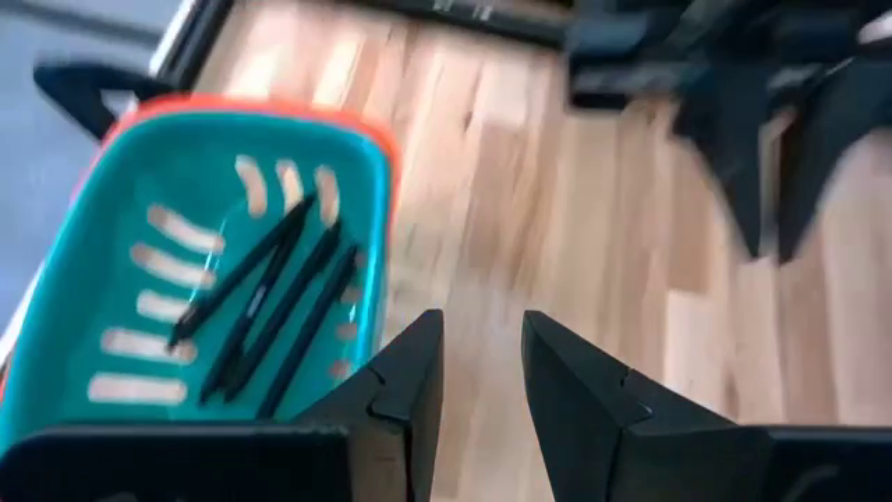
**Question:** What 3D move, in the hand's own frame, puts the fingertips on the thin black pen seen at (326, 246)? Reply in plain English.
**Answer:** The gripper should go 10 centimetres left, 5 centimetres down and 21 centimetres forward.

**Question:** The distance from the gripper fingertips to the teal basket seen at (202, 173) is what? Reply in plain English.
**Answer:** 26 centimetres in a straight line.

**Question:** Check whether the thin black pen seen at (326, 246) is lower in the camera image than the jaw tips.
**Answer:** No.

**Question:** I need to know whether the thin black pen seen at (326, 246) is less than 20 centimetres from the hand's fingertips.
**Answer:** No

